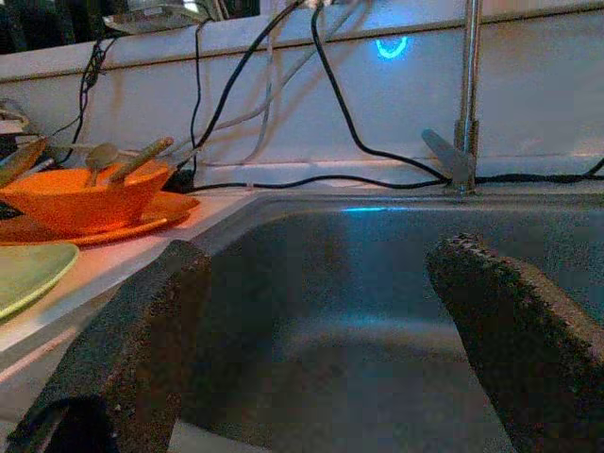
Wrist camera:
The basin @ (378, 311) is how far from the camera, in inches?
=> It's roughly 17.8 in from the lens.
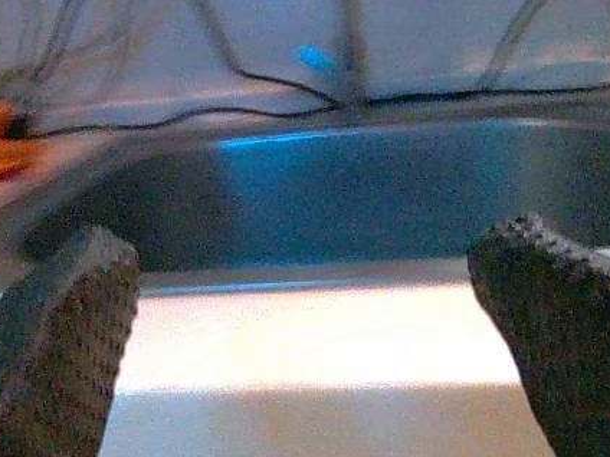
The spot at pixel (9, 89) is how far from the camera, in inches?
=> It's roughly 26.2 in from the lens.
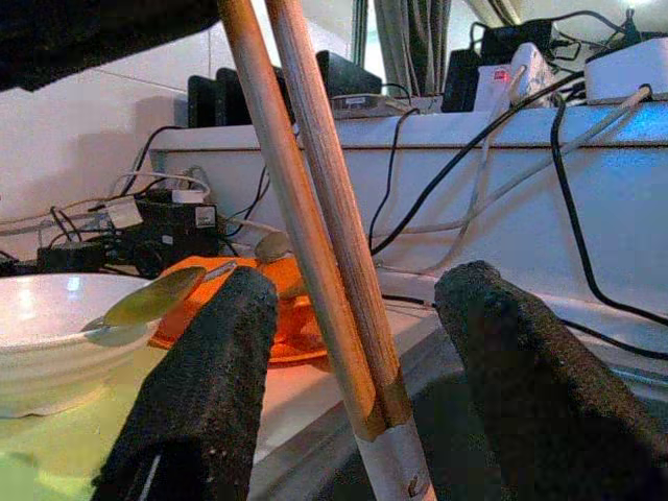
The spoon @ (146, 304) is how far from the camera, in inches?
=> It's roughly 9.2 in from the lens.
